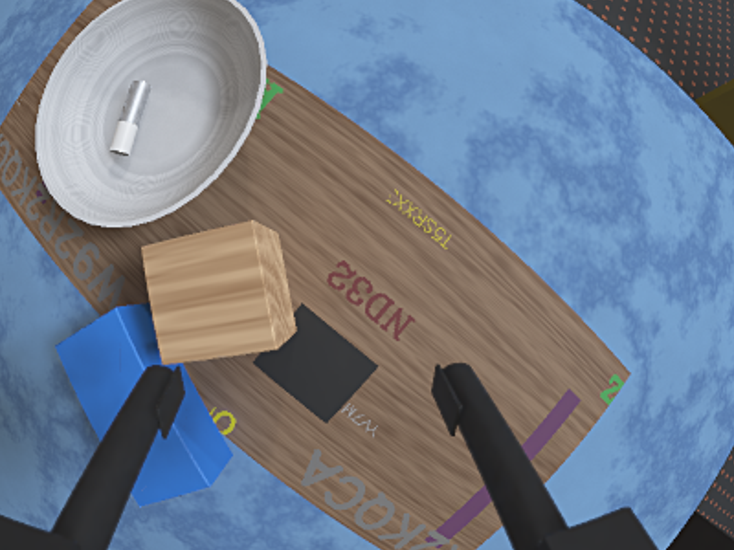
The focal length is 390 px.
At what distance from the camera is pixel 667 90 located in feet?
0.761

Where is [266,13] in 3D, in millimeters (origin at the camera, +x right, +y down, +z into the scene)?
(-63, -181, 223)

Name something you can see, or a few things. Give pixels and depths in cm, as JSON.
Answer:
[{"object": "battery", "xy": [129, 118], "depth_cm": 20.4}, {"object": "bowl", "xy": [178, 116], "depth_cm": 21.8}, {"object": "block", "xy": [109, 380], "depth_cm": 17.8}, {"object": "cube", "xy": [219, 294], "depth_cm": 16.6}]

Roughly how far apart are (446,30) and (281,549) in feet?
1.222

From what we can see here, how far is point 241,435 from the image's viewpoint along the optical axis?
0.734ft

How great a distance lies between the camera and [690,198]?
0.233 metres

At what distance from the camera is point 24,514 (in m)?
0.218

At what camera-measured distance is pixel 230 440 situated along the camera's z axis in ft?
0.735

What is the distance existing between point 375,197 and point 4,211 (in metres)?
0.295

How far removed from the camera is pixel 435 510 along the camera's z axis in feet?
0.747

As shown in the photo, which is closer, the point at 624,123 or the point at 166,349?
the point at 166,349

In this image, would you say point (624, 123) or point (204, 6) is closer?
point (204, 6)

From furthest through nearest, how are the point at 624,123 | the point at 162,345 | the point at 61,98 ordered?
1. the point at 624,123
2. the point at 61,98
3. the point at 162,345

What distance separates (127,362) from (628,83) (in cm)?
38.3

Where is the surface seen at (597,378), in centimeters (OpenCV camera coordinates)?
(15.7, 6.9, 23.0)

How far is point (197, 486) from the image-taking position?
179 mm

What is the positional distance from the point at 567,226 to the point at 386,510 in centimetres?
21.5

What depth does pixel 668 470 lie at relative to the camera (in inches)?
9.20
